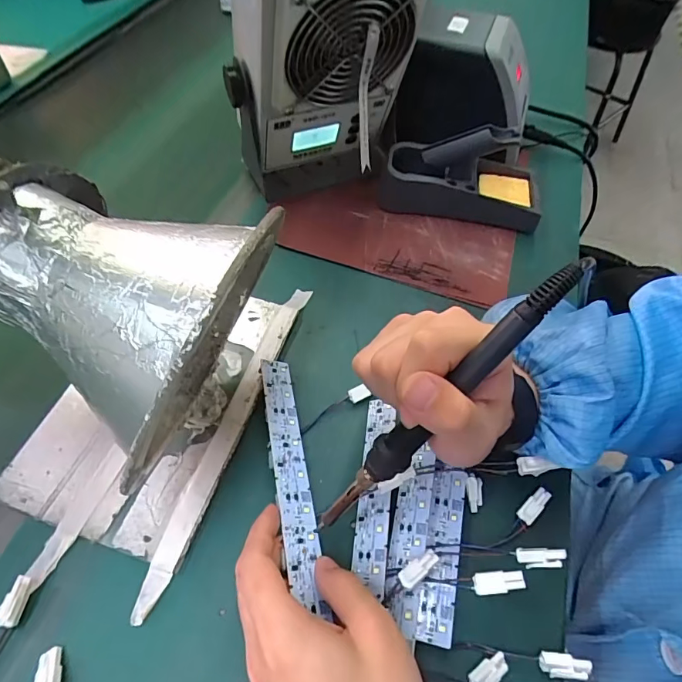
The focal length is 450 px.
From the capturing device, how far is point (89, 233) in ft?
0.73

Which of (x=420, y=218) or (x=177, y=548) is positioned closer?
(x=177, y=548)

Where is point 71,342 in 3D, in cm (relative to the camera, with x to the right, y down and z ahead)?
(-12.6, 0.1, 20.9)

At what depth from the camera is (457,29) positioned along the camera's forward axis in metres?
0.47

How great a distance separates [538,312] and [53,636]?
0.32 meters

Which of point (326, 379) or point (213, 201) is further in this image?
point (213, 201)

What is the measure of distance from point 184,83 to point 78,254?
0.76m

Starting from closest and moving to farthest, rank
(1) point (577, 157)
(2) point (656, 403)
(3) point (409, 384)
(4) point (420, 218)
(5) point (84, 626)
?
(3) point (409, 384) → (5) point (84, 626) → (2) point (656, 403) → (4) point (420, 218) → (1) point (577, 157)

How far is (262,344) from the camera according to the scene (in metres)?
0.38

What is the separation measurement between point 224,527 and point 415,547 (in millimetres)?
126

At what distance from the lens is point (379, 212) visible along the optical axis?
1.581 ft

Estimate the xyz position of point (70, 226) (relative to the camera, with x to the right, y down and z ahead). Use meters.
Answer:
(-0.134, -0.057, 0.223)

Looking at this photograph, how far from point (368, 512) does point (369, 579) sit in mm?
40

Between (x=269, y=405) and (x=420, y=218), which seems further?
(x=420, y=218)

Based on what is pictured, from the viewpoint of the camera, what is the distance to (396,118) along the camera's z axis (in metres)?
0.50

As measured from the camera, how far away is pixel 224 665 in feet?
0.83

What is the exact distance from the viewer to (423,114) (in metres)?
0.52

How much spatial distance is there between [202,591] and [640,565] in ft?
1.02

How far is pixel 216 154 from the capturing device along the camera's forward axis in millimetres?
746

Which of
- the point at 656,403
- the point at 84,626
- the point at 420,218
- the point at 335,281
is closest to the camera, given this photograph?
the point at 84,626

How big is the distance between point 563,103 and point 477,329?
3.100ft

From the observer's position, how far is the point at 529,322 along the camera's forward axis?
191 millimetres

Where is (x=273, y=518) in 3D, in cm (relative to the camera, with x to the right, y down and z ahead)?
(-4.0, 10.5, 26.5)
